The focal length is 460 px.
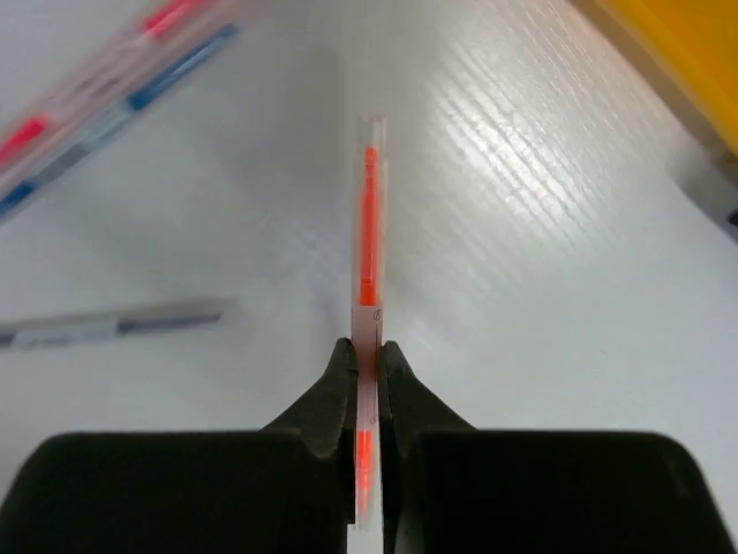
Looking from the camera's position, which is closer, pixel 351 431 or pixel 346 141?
pixel 351 431

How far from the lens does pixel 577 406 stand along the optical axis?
0.22m

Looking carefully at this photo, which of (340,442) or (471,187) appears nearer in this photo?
(340,442)

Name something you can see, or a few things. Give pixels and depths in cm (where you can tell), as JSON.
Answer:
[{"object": "grey pen", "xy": [115, 323], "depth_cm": 19.9}, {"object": "loose pink pens", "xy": [104, 81], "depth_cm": 15.1}, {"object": "thin pink pen", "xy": [369, 231]}]

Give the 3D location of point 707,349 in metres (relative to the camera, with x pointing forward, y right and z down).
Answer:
(0.198, 0.146, 0.029)

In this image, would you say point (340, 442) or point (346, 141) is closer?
point (340, 442)

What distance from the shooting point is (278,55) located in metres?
0.15

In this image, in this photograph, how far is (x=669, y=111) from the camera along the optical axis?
0.15m

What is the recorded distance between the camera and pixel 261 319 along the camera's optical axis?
196mm

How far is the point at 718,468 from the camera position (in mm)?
234

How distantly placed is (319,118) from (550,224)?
94mm

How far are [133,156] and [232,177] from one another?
36 mm

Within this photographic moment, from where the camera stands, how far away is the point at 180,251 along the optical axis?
0.594 feet

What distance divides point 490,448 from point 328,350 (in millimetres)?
174

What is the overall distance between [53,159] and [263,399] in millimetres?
132

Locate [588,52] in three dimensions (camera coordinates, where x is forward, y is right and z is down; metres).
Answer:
(0.144, 0.068, -0.074)

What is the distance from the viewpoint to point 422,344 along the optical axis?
0.659ft

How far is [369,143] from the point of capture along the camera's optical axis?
0.16 meters
